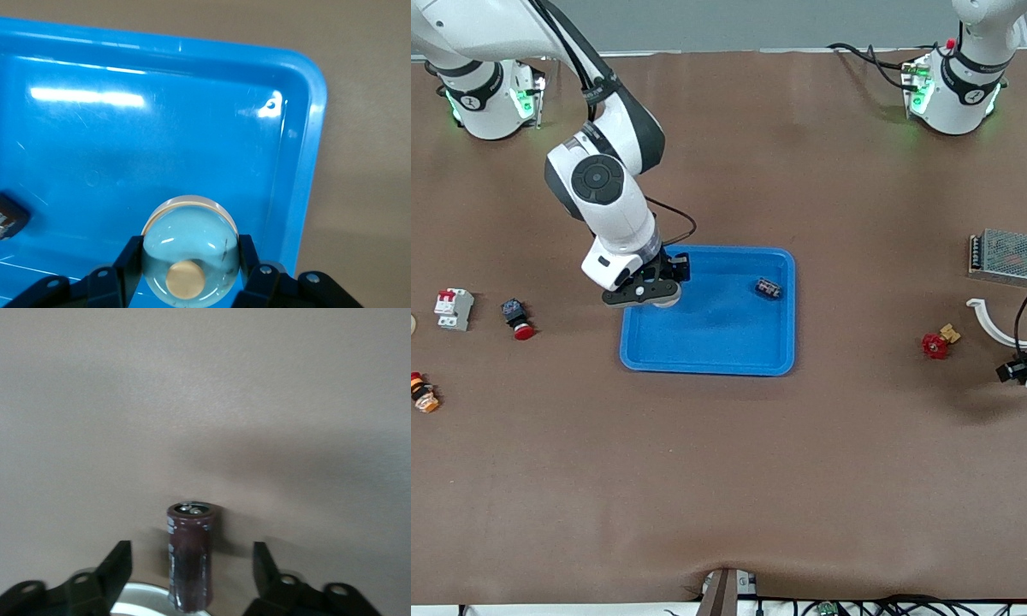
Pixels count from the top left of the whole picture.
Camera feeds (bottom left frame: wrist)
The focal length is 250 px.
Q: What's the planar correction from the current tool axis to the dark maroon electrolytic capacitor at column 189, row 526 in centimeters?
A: left: 0.0 cm, then up: 2.9 cm
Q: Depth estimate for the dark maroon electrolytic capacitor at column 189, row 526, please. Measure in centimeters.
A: 14.1 cm
